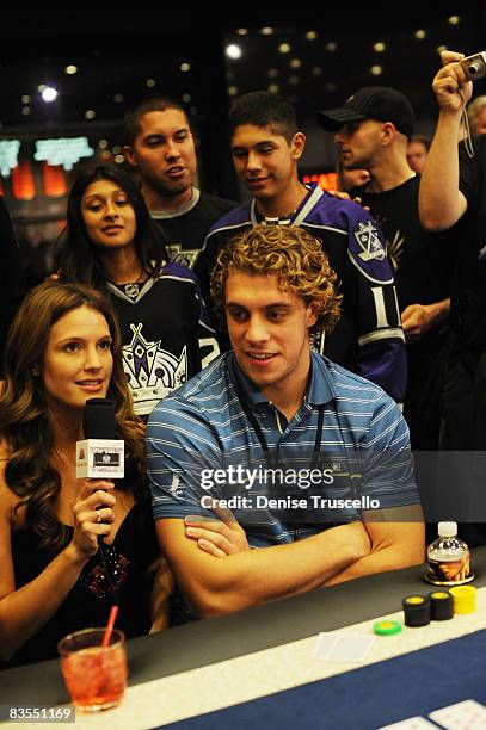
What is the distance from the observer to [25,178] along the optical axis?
4.62 m

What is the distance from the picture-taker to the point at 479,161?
295 centimetres

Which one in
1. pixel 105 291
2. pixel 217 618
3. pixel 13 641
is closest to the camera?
pixel 217 618

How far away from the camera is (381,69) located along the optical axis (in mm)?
5051

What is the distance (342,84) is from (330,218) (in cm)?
236

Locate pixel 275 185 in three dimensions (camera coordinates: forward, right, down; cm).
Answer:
(302, 10, -56)

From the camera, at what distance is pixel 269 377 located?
88.9 inches

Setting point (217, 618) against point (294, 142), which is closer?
point (217, 618)

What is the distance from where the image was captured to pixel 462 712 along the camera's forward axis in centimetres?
132

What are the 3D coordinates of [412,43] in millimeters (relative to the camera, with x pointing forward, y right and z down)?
(5004, 875, -1661)

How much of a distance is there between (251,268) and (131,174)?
1.23 m

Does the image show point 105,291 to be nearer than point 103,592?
No

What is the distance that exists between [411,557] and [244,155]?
1.48 meters

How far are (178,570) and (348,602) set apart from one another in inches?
17.3

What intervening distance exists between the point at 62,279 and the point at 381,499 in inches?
48.3

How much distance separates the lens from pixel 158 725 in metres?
1.38

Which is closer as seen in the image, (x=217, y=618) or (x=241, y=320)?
(x=217, y=618)

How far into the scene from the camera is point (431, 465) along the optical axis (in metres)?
3.11

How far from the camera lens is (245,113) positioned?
3090 mm

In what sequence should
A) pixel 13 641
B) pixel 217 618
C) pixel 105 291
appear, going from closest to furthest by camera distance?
pixel 217 618 < pixel 13 641 < pixel 105 291

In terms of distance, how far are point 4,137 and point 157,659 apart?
3.55m

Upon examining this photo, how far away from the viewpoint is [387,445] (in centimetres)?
229

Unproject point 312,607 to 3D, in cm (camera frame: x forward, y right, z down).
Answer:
(175, 13, 44)
